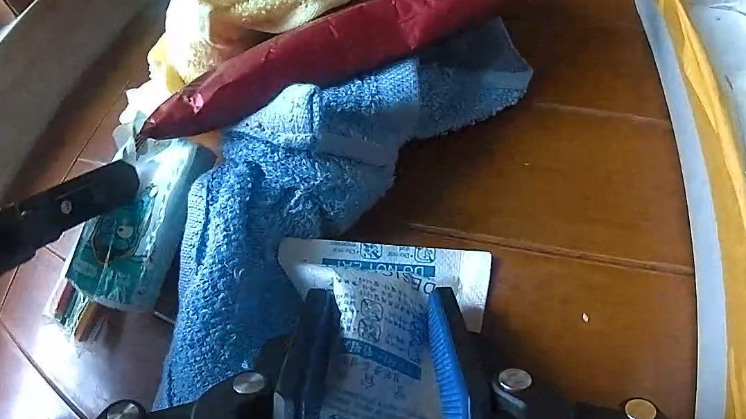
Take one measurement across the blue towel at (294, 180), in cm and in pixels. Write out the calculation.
Real size: about 4.8 cm
Opposite edges: (238, 125), (344, 230)
Size in the image = sqrt((344 - 238)^2 + (230 - 125)^2) = 149 px
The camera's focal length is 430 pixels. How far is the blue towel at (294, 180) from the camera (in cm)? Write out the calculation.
Distance from the camera = focal length * real size / size in the image = 430 * 4.8 / 149 = 13.9 cm
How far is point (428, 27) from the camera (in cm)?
13.1
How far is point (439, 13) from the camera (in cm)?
13.1
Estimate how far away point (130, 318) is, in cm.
16.2
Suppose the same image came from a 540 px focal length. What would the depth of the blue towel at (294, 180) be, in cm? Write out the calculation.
Distance from the camera = focal length * real size / size in the image = 540 * 4.8 / 149 = 17.4 cm
